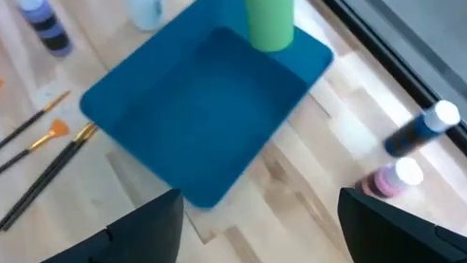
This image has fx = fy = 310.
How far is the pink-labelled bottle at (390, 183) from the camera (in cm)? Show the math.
True span: about 3.0 cm
Endpoints: (382, 167), (396, 195)
Apparent span = sqrt((396 - 382)^2 + (195 - 167)^2) = 31 px
Distance from the camera = focal length * true span / apparent span = 310 * 3.0 / 31 = 30.0 cm
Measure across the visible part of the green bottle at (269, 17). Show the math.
True span: about 4.4 cm
Endpoints: (248, 17), (292, 17)
Apparent span = 292 - 248 = 44 px
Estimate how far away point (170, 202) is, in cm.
9.1
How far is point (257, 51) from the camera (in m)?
0.45
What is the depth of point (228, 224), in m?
0.36
